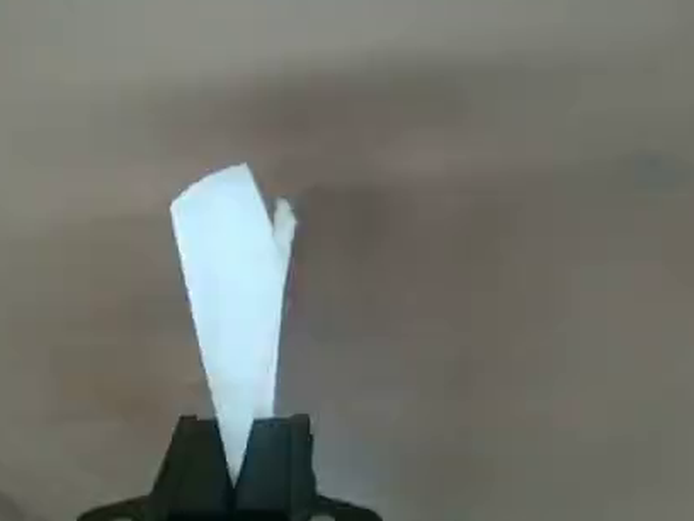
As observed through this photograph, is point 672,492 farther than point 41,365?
Yes

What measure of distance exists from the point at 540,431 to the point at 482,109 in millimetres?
167

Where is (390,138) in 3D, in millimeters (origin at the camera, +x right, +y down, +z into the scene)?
(18, -52, 280)

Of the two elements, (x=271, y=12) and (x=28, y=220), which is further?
(x=28, y=220)

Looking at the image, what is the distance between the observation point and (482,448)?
1.136 ft

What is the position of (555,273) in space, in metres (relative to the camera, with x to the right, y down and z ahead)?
(0.094, 0.006, 0.308)

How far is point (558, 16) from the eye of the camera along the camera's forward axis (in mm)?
263

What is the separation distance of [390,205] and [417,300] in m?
0.049

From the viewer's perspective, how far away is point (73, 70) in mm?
264

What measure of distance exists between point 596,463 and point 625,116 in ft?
0.588

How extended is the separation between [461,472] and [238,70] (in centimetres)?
23.2

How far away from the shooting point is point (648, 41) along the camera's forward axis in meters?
0.268

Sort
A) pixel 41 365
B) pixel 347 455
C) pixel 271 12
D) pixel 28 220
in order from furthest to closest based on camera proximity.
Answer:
pixel 347 455, pixel 41 365, pixel 28 220, pixel 271 12

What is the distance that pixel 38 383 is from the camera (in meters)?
0.324

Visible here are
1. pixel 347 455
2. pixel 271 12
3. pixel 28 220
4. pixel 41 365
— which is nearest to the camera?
pixel 271 12

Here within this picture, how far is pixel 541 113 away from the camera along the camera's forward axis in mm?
278

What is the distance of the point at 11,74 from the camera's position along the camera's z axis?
0.263 m

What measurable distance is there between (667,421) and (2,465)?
0.347 m

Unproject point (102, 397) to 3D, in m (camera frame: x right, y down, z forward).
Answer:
(-0.125, 0.070, 0.328)

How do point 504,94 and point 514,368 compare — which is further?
point 514,368

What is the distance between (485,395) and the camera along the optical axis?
1.094 ft

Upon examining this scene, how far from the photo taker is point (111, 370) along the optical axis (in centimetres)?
32.2

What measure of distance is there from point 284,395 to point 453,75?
172 millimetres
